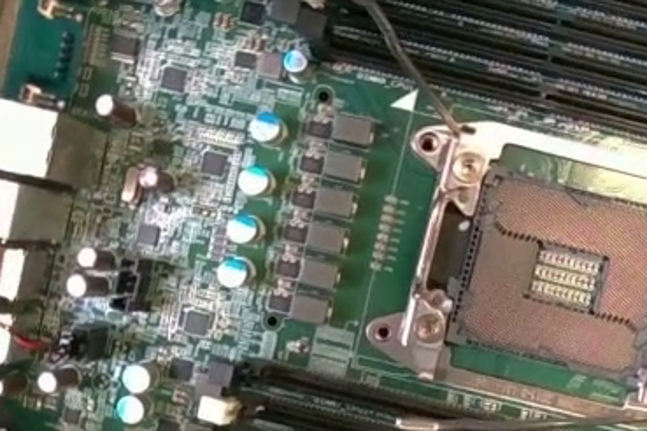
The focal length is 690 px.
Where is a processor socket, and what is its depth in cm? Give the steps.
Position in the image: (568, 268)
Endpoints: (537, 406), (603, 138)
Span in the image = sqrt((603 - 537)^2 + (406 - 138)^2) = 276 px
Real span: about 8.0 cm
Distance from the camera = focal length * real span / span in the image = 690 * 8.0 / 276 = 20.0 cm
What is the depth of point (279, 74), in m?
0.196
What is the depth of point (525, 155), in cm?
19.7
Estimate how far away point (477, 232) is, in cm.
19.8
